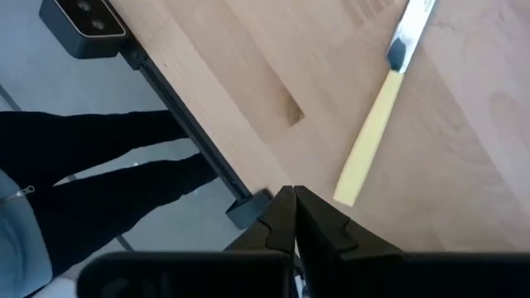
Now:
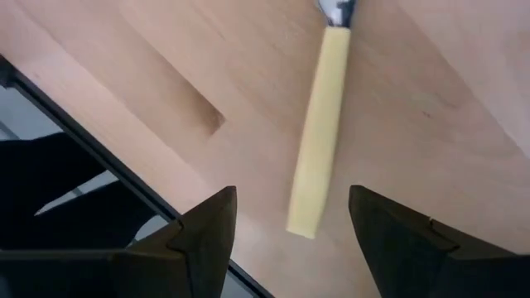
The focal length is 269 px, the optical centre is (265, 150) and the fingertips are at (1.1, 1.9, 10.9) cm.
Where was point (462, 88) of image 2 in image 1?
[463, 119]
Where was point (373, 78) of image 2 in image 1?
[411, 104]
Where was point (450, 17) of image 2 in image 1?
[462, 78]
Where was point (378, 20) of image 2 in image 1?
[420, 71]
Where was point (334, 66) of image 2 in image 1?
[390, 94]
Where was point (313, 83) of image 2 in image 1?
[372, 102]
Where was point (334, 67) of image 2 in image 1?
[390, 94]
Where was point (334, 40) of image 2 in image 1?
[392, 80]
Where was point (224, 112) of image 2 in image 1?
[305, 112]
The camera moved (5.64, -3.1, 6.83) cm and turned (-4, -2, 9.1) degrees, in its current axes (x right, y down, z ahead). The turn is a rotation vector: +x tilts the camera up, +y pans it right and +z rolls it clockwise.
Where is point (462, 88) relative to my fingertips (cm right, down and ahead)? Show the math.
Same point in image 1: (463, 119)
Lens distortion: small, but the shift is too small to rely on once the turn is undone
Depth by eye ~ 10.7 cm
Right of the camera = (x - centre x) * depth / focal length = (462 - 265) * 10.7 / 269 = 7.8 cm
Down from the camera = (y - centre y) * depth / focal length = (88 - 150) * 10.7 / 269 = -2.5 cm
Offset = (right, down, depth) - fingertips = (7.8, -2.5, 10.7) - (1.1, 1.9, 10.9) = (6.7, -4.4, -0.2) cm
Would the fingertips close on that exact spot? no
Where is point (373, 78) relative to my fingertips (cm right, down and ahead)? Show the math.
Same point in image 1: (411, 104)
Lens distortion: small
With the camera's turn undone = (411, 104) rotated by (4, 2, -9.1) degrees = (415, 59)
Disparity in x = 415 - 373 = 42 px
Pixels from centre = 415 - 265 = 150 px
Depth = (focal length * move right - pixels from centre * move ahead) / disparity = (269 * 5.64 - 150 * 6.83) / 42 = (1517.16 - 1024.5) / 42 = 492.66 / 42 = 11.7 cm
Right of the camera = (x - centre x) * depth / focal length = (373 - 265) * 11.7 / 269 = 4.7 cm
Down from the camera = (y - centre y) * depth / focal length = (78 - 150) * 11.7 / 269 = -3.1 cm
Offset = (right, down, depth) - fingertips = (4.7, -3.1, 11.7) - (1.1, 1.9, 10.9) = (3.6, -5.0, 0.8) cm
Would the fingertips close on that exact spot? no
